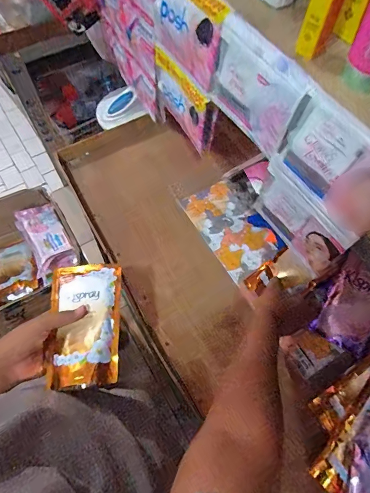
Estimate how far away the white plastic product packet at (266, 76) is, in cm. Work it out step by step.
Edge pixels: (222, 25), (310, 99)
Actual size ≈ 11.0 cm
Size in pixels = √((310 - 222)² + (99 - 25)²) = 115 px
Focal length ≈ 320 px
Depth = focal length × actual size / size in pixels = 320 × 11.0 / 115 = 30.6 cm
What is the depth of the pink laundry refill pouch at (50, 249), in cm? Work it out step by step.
Edge pixels: (18, 210), (49, 283)
Actual size ≈ 19.9 cm
Size in pixels = √((49 - 18)² + (283 - 210)²) = 79 px
Depth = focal length × actual size / size in pixels = 320 × 19.9 / 79 = 80.6 cm
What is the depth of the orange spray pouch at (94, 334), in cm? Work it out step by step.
Edge pixels: (84, 265), (81, 388)
Actual size ≈ 18.9 cm
Size in pixels = √((84 - 81)² + (388 - 265)²) = 123 px
Depth = focal length × actual size / size in pixels = 320 × 18.9 / 123 = 49.2 cm
